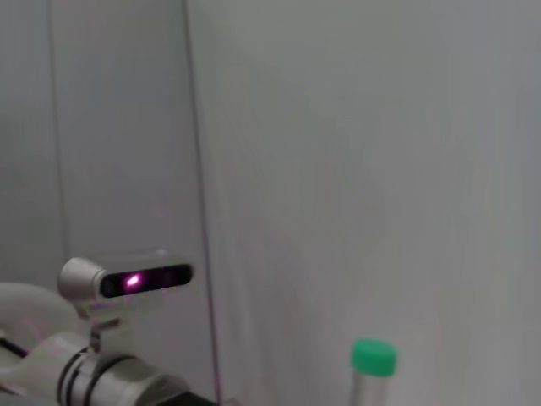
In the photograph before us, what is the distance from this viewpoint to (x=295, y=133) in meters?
0.79

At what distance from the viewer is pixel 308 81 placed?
75.1 centimetres

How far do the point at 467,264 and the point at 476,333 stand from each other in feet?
0.25

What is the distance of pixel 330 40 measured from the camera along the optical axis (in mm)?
705

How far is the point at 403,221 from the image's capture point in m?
0.64

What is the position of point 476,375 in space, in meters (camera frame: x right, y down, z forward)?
(0.220, 0.188, 0.569)

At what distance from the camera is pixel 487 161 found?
533 millimetres

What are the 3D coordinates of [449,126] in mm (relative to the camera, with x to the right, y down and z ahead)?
(191, -86, 569)

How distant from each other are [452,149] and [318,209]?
0.25 metres

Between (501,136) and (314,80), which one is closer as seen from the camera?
(501,136)

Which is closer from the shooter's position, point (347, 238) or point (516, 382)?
point (516, 382)

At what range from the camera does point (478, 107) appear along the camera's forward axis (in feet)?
1.76

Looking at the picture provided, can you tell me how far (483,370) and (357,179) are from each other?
27.9cm

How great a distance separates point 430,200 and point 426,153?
5.5 cm

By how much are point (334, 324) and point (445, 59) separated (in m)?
0.40

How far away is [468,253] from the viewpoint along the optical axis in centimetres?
56.7

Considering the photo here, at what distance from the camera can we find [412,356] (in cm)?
65.5

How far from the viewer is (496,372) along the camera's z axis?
21.46 inches

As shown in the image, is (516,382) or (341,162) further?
(341,162)

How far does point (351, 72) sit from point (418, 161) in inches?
6.26

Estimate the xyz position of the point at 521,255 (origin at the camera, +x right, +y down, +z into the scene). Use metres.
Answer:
(0.241, 0.051, 0.508)
